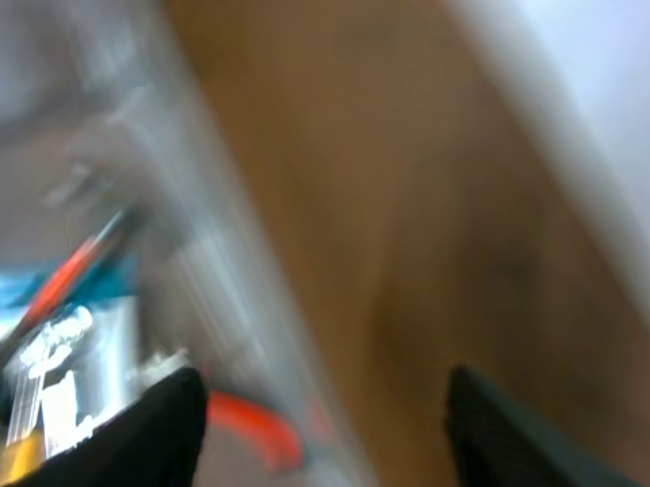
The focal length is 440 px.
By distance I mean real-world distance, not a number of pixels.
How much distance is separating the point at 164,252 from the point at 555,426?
11.68 inches

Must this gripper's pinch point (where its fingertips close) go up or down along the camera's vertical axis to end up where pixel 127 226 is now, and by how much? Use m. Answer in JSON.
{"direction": "up", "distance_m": 0.045}

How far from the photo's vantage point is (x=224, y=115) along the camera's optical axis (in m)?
0.30

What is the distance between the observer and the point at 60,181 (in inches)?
10.26

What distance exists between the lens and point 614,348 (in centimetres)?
34.2

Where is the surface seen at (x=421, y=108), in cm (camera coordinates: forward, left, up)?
(33.7, -7.4, 10.3)

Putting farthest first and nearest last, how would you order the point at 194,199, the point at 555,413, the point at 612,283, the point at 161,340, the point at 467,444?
the point at 612,283 > the point at 555,413 > the point at 194,199 > the point at 161,340 > the point at 467,444

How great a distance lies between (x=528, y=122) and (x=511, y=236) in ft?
0.33

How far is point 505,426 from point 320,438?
0.746 ft

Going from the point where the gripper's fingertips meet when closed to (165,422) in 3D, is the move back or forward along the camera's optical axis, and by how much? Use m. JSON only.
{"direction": "back", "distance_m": 0.022}

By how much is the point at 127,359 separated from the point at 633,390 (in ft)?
1.19

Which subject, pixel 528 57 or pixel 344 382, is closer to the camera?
pixel 344 382

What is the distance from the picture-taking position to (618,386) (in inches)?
13.23

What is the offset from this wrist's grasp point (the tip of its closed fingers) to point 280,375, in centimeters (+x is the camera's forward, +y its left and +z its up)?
(17.8, 2.6, -4.8)

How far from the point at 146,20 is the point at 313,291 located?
0.22 m

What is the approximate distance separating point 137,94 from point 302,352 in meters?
0.20

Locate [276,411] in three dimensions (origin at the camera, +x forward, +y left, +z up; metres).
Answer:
(0.268, 0.029, -0.103)

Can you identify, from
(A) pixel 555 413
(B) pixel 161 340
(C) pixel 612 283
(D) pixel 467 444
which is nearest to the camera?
(D) pixel 467 444

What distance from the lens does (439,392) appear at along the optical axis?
0.30 metres

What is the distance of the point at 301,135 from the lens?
30.8 cm

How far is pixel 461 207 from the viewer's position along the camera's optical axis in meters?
0.33

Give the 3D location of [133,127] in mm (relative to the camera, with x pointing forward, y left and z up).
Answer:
(279, 123, 74)

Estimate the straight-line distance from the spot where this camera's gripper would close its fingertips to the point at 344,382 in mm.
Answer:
196

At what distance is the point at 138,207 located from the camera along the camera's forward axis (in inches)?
10.62

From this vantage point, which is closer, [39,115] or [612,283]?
[39,115]

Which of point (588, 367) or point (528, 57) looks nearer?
point (588, 367)

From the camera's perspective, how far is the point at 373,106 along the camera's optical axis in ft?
1.07
